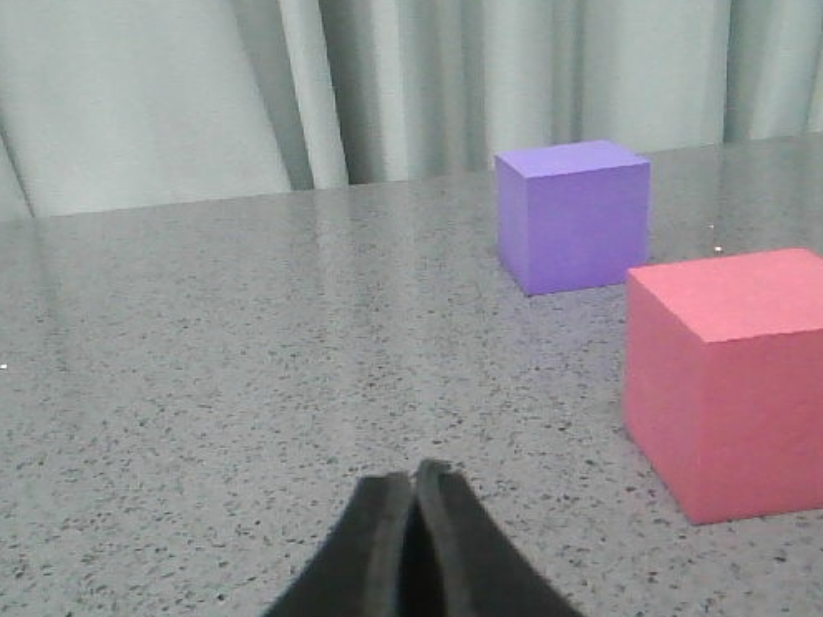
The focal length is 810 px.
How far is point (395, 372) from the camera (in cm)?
33.9
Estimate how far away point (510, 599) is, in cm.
8.2
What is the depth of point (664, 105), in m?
0.653
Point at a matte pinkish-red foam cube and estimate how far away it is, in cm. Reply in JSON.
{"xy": [770, 364], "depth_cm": 21.6}
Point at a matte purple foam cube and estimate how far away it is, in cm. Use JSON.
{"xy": [571, 226], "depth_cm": 38.9}
